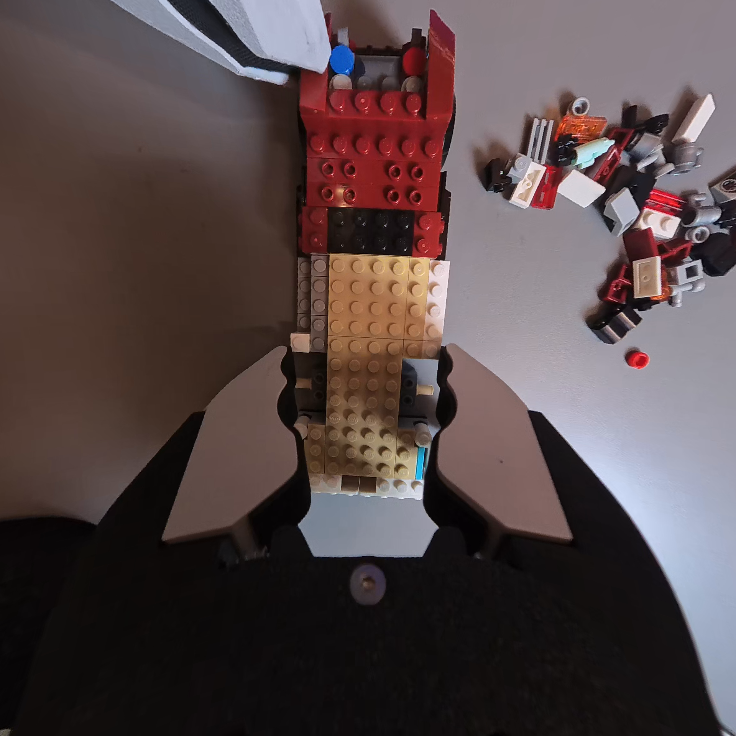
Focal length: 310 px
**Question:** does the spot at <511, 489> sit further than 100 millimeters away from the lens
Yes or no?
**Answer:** No.

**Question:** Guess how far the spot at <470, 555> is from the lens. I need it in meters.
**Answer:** 0.069 meters.

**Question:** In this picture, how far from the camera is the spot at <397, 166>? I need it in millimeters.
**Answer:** 108 millimeters.

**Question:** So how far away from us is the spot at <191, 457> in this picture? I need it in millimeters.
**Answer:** 76 millimeters.

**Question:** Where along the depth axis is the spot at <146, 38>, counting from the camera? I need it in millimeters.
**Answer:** 126 millimeters.

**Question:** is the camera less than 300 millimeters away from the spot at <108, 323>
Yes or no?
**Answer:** Yes.

